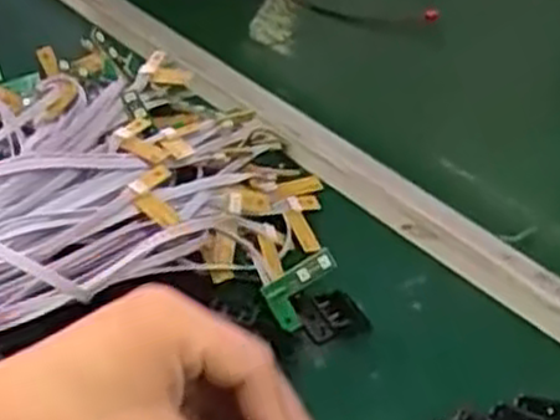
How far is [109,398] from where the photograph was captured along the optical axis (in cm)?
30.0

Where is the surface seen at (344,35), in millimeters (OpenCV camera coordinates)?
(50, -135, 713)

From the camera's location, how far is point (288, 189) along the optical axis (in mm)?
551

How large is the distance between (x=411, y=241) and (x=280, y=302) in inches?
3.92

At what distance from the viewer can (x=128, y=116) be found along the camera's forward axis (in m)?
0.546

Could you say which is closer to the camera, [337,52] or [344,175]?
[344,175]

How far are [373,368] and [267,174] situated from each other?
13.6 centimetres

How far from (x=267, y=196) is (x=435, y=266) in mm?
103

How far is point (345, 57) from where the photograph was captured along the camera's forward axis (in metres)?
0.686

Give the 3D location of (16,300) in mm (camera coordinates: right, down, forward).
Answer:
(-132, 45, 460)

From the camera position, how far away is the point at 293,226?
1.773 ft

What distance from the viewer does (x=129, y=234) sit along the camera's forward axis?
19.03 inches

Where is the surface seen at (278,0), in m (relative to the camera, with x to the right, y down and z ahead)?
(-0.001, -0.197, 0.862)

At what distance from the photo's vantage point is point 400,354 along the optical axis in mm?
480

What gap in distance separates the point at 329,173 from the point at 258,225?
3.30 inches

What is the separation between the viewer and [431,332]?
49.1cm

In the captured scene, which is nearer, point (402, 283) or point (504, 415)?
point (504, 415)

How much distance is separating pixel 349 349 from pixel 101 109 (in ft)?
0.677

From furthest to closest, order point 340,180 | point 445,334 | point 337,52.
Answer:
point 337,52
point 340,180
point 445,334

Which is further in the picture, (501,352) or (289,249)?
(289,249)

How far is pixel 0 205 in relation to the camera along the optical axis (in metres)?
0.481

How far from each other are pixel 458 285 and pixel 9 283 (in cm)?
24.1

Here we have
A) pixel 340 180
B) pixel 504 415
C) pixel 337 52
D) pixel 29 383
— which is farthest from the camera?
pixel 337 52
